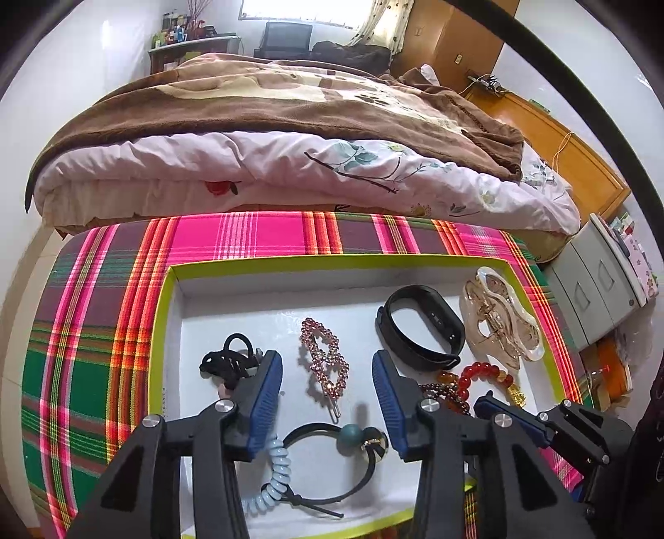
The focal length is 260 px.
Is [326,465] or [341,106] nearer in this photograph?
[326,465]

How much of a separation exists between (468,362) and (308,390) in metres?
0.123

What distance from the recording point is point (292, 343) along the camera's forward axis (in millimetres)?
154

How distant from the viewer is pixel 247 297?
6.36 inches

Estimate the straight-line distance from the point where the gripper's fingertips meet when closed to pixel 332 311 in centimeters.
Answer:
4.6

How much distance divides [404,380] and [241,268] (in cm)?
11.0

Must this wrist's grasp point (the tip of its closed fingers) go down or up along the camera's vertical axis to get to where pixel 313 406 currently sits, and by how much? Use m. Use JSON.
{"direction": "down", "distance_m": 0.032}

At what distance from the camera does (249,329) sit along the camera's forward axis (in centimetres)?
15.3

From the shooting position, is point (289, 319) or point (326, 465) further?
point (289, 319)

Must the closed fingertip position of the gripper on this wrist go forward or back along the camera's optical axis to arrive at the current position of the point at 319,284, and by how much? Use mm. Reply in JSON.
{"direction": "forward", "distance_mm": 41}

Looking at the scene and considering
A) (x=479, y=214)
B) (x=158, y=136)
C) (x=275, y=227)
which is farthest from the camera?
(x=479, y=214)

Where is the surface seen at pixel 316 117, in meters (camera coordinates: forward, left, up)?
(0.502, 0.030, 0.406)

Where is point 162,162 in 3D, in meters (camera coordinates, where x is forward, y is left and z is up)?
(0.346, 0.302, 0.232)

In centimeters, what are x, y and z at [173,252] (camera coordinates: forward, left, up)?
(17.4, 12.4, 3.0)

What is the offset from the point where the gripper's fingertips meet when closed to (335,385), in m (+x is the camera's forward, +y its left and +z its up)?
(0.013, -0.004, -0.021)

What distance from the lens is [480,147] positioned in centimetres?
78.2

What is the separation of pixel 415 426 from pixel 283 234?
17.4 cm

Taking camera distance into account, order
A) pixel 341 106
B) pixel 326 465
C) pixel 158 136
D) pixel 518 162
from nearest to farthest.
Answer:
1. pixel 326 465
2. pixel 158 136
3. pixel 341 106
4. pixel 518 162

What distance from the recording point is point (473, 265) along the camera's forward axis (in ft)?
0.643

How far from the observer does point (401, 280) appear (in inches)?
7.32

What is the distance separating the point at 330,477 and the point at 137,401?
0.122 meters

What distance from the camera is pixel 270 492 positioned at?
95 millimetres

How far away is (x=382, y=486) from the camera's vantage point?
0.113 metres

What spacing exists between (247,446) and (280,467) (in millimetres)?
55

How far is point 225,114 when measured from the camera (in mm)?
423

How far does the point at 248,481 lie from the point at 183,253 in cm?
16.6

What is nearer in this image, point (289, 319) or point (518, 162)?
point (289, 319)
